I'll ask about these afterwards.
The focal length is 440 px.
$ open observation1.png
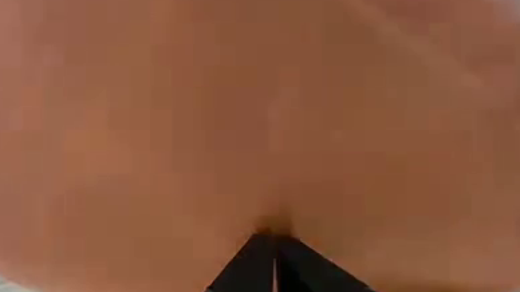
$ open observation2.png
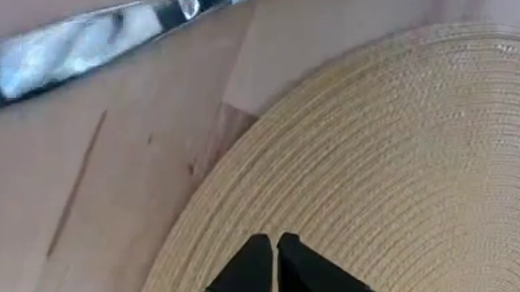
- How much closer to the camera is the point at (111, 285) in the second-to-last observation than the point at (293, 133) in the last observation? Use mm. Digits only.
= 46
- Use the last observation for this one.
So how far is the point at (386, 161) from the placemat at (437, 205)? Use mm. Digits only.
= 39
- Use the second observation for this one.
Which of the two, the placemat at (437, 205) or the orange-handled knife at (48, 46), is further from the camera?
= placemat
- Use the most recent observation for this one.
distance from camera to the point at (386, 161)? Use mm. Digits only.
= 197
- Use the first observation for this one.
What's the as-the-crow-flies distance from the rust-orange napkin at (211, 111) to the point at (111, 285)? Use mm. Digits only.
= 68
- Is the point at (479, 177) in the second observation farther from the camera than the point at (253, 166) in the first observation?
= Yep.
